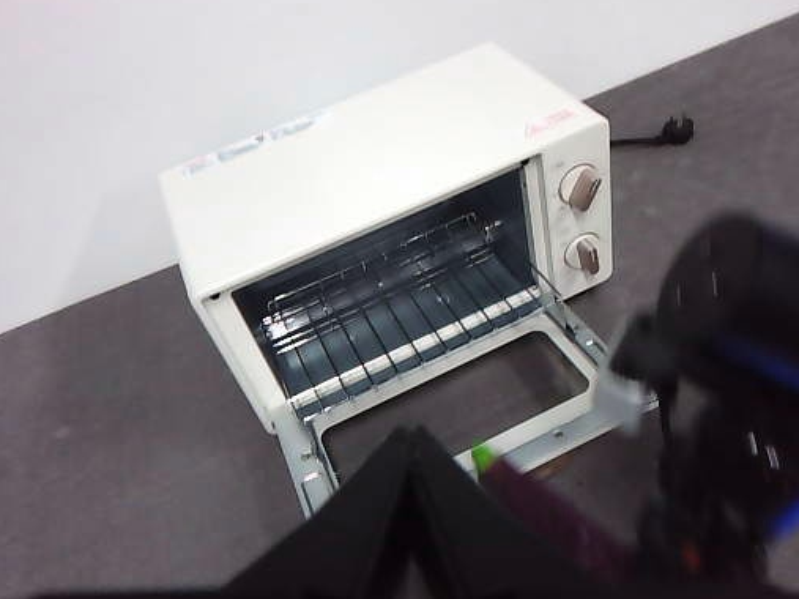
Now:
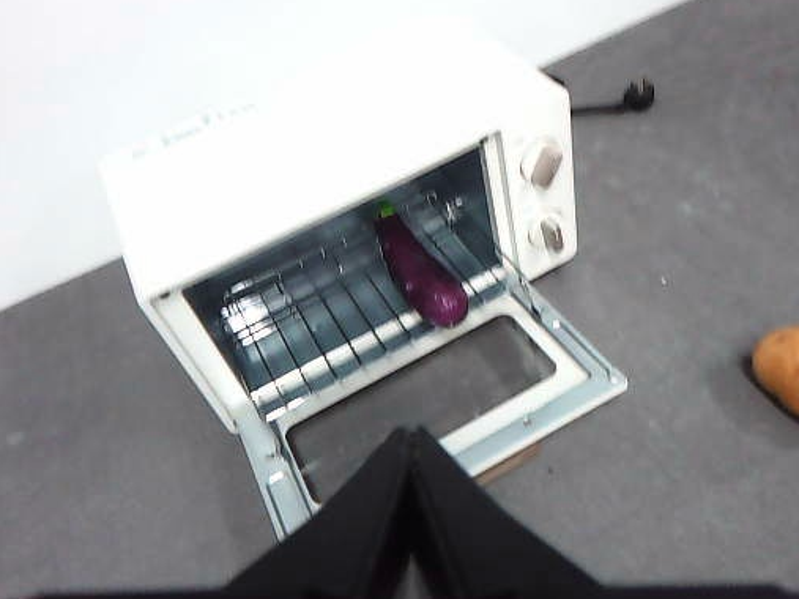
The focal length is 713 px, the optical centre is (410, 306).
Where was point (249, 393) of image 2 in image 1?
[289, 396]
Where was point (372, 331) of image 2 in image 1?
[410, 343]
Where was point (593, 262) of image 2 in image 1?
[628, 286]
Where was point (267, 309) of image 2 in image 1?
[308, 318]
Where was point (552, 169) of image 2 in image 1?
[590, 193]
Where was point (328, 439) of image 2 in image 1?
[362, 442]
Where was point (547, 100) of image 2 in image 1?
[587, 125]
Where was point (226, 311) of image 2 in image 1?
[268, 319]
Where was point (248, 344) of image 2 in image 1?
[288, 350]
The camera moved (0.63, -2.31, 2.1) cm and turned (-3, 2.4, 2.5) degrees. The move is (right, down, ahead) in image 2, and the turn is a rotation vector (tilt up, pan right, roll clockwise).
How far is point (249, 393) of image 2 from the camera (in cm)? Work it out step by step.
Same point in image 1: (289, 396)
Lens distortion: small
Corrected for the turn = (289, 396) rotated by (3, -2.4, -2.5) degrees = (262, 365)
Shift in y = 365 - 393 = -28 px
Pixels from centre = 365 - 306 = 59 px
Depth = (focal length * move down - pixels from centre * move ahead) / shift = (713 * (-2.31) - 59 * 2.1) / (-28) = (-1647.03 - 123.9) / (-28) = -1770.93 / (-28) = 63.2 cm
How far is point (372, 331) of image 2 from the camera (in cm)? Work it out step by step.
Same point in image 1: (410, 343)
Lens distortion: small
Corrected for the turn = (410, 343) rotated by (3, -2.4, -2.5) degrees = (381, 306)
Shift in y = 306 - 331 = -25 px
Pixels from centre = 306 - 306 = 0 px
Depth = (focal length * move down - pixels from centre * move ahead) / shift = (713 * (-2.31) - 0 * 2.1) / (-25) = (-1647.03 - 0) / (-25) = -1647.03 / (-25) = 65.9 cm
